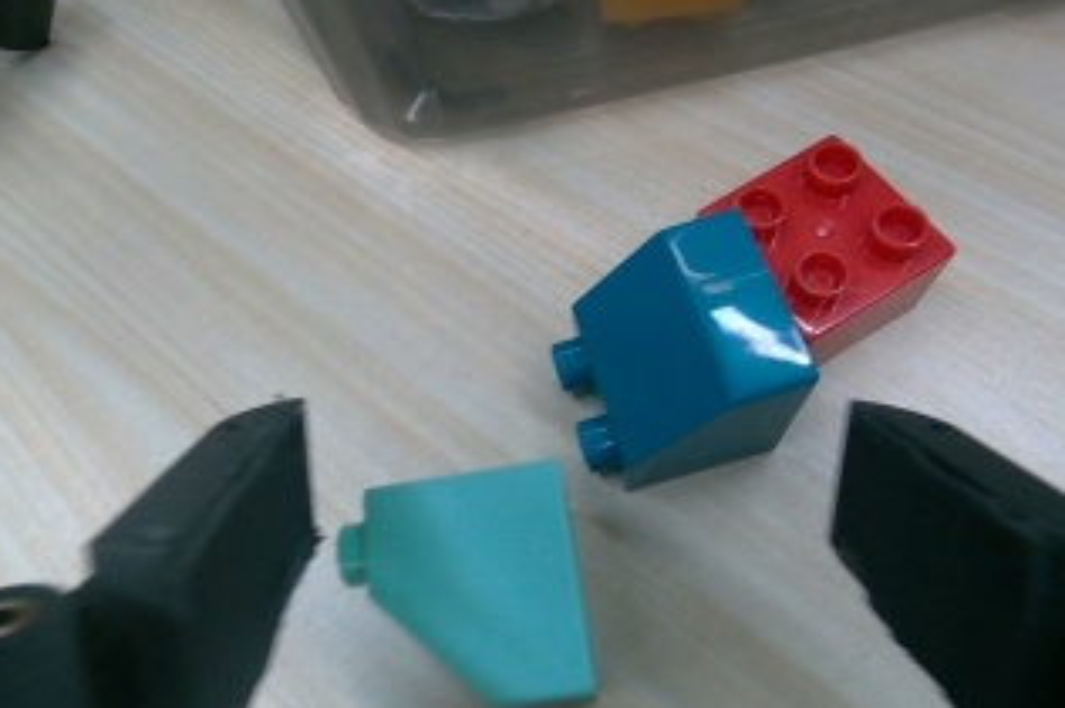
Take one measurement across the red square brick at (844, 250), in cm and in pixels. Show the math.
Actual size ≈ 3.4 cm
Endpoints: (776, 166), (897, 315)
Size in pixels = √((897 − 776)² + (315 − 166)²) = 192 px
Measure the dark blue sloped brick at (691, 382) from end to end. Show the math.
Actual size ≈ 3.9 cm
Endpoints: (643, 243), (720, 463)
Size in pixels = √((720 − 643)² + (463 − 243)²) = 233 px
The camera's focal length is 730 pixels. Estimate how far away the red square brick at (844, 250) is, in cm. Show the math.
Depth = focal length × actual size ÷ size in pixels = 730 × 3.4 ÷ 192 = 12.9 cm
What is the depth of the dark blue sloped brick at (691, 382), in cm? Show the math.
Depth = focal length × actual size ÷ size in pixels = 730 × 3.9 ÷ 233 = 12.2 cm
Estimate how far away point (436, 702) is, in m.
0.123
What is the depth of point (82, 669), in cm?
5.4
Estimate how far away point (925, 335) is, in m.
0.137
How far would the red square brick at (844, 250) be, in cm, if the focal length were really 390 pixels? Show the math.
Depth = focal length × actual size ÷ size in pixels = 390 × 3.4 ÷ 192 = 6.9 cm
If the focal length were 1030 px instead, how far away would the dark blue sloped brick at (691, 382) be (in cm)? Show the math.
Depth = focal length × actual size ÷ size in pixels = 1030 × 3.9 ÷ 233 = 17.2 cm
